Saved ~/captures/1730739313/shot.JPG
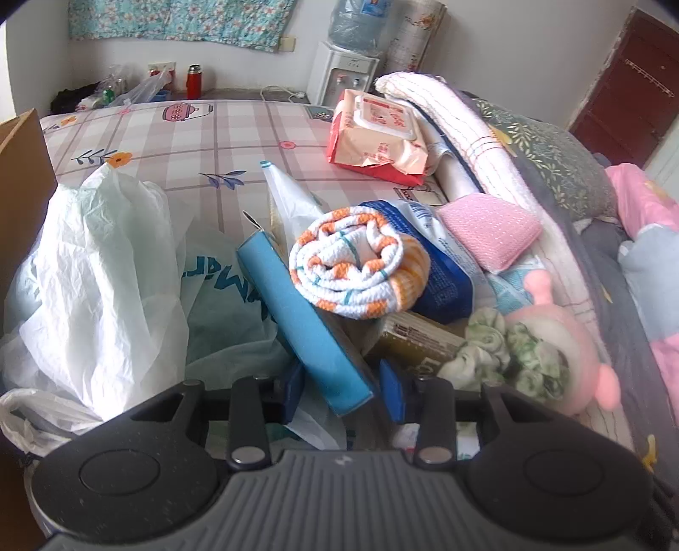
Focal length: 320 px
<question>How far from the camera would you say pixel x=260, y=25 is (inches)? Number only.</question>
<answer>46.3</answer>
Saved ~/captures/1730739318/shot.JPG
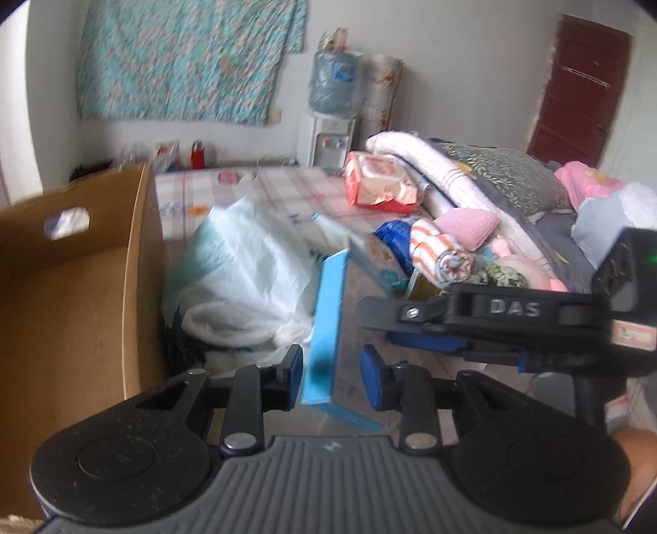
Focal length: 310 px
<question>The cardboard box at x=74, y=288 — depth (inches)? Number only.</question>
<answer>12.1</answer>
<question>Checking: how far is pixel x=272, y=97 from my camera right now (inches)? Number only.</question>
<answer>64.6</answer>
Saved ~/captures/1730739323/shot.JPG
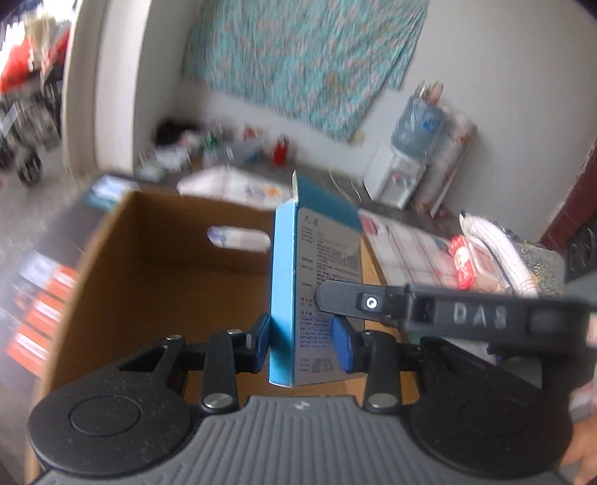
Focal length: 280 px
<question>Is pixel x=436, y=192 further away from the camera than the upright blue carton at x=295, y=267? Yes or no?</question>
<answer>yes</answer>
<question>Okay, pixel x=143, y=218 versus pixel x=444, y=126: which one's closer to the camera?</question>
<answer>pixel x=143, y=218</answer>
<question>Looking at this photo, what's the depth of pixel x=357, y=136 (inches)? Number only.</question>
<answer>70.7</answer>
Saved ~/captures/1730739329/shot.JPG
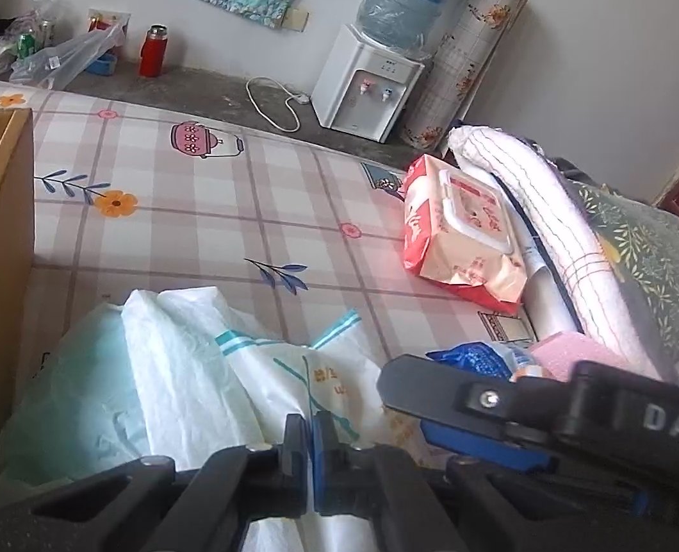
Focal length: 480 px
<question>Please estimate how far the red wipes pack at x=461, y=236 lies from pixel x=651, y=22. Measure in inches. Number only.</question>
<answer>88.2</answer>
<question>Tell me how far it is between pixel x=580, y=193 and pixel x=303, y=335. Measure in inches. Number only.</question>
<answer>17.9</answer>
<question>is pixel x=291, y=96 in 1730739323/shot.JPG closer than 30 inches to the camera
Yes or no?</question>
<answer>no</answer>
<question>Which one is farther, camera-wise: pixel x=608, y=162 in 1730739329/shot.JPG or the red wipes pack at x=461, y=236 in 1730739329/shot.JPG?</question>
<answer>pixel x=608, y=162 in 1730739329/shot.JPG</answer>
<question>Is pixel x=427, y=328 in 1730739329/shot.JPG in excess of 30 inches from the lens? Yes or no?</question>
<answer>no</answer>
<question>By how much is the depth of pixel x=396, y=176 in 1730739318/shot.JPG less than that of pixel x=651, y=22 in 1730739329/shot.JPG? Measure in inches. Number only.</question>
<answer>46.2</answer>
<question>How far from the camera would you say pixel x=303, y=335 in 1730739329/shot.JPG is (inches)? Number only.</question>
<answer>13.8</answer>
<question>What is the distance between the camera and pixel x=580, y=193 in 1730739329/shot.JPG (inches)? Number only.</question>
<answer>23.2</answer>
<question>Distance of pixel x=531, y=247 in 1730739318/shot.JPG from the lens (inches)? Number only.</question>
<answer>16.6</answer>
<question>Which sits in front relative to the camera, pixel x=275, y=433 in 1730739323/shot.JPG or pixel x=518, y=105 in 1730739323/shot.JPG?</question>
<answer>pixel x=275, y=433 in 1730739323/shot.JPG</answer>
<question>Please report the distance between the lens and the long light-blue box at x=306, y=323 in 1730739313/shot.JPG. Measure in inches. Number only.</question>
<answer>6.2</answer>
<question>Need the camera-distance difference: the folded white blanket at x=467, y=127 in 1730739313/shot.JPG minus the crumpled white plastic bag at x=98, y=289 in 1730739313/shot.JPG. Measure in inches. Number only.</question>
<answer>11.2</answer>
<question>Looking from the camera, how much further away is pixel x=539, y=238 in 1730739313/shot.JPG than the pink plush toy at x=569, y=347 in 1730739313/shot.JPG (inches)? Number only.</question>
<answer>5.2</answer>
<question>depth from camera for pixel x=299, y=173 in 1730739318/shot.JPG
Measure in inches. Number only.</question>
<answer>24.6</answer>
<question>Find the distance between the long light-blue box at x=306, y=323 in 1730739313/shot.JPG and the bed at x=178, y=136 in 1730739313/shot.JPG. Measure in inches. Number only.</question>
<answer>14.1</answer>
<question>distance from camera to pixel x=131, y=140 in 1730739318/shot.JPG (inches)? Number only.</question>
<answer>56.9</answer>
